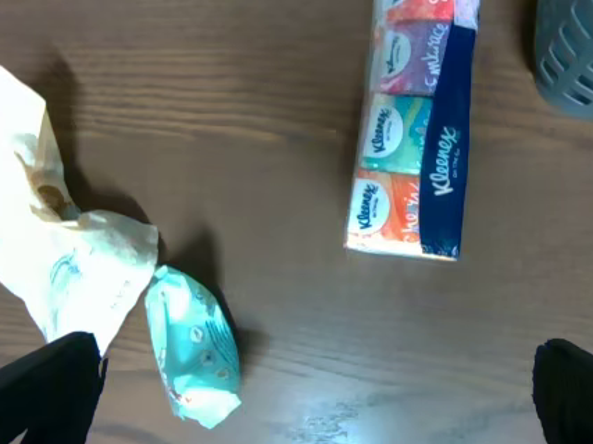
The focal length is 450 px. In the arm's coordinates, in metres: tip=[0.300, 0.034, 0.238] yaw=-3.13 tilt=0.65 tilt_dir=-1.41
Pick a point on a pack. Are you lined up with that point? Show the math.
Pack: pixel (414, 117)
Where the gripper would land if lowered vertically: (350, 305)
Offset right in the image ≈ 0.044 m
Offset up in the image ≈ 0.124 m
Image right, in the arm's axes = (cos(yaw), sin(yaw)) = (cos(-3.13), sin(-3.13)) = (-1.000, -0.012)
Image up, in the arm's axes = (-sin(yaw), cos(yaw)) = (0.012, -1.000)
Move = offset right × image right + offset up × image up = 0.044 × (-1.000, -0.012) + 0.124 × (0.012, -1.000) = (-0.043, -0.125) m
New position = tip + move = (0.300, 0.034) + (-0.043, -0.125) = (0.257, -0.091) m
Length of the move = √((-0.043)² + (-0.125)²) = 0.132 m
Lined up (within 0.02 m)? 0.132 ≥ 0.02, so no
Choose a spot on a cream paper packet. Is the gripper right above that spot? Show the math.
Cream paper packet: pixel (10, 214)
Where the gripper would land if lowered vertically: (350, 305)
Offset right in the image ≈ -0.263 m
Offset up in the image ≈ 0.065 m
Image right, in the arm's axes = (cos(yaw), sin(yaw)) = (cos(-3.13), sin(-3.13)) = (-1.000, -0.012)
Image up, in the arm's axes = (-sin(yaw), cos(yaw)) = (0.012, -1.000)
Move = offset right × image right + offset up × image up = -0.263 × (-1.000, -0.012) + 0.065 × (0.012, -1.000) = (0.264, -0.062) m
New position = tip + move = (0.300, 0.034) + (0.264, -0.062) = (0.564, -0.028) m
Length of the move = √(0.264² + (-0.062)²) = 0.271 m
Lined up (within 0.02 m)? 0.271 ≥ 0.02, so no
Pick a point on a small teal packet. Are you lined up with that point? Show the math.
Small teal packet: pixel (192, 346)
Where the gripper would land if lowered vertically: (350, 305)
Offset right in the image ≈ -0.110 m
Offset up in the image ≈ -0.029 m
Image right, in the arm's axes = (cos(yaw), sin(yaw)) = (cos(-3.13), sin(-3.13)) = (-1.000, -0.012)
Image up, in the arm's axes = (-sin(yaw), cos(yaw)) = (0.012, -1.000)
Move = offset right × image right + offset up × image up = -0.110 × (-1.000, -0.012) + (-0.029) × (0.012, -1.000) = (0.110, 0.030) m
New position = tip + move = (0.300, 0.034) + (0.110, 0.030) = (0.410, 0.064) m
Length of the move = √(0.110² + 0.030²) = 0.114 m
Lined up (within 0.02 m)? 0.114 ≥ 0.02, so no
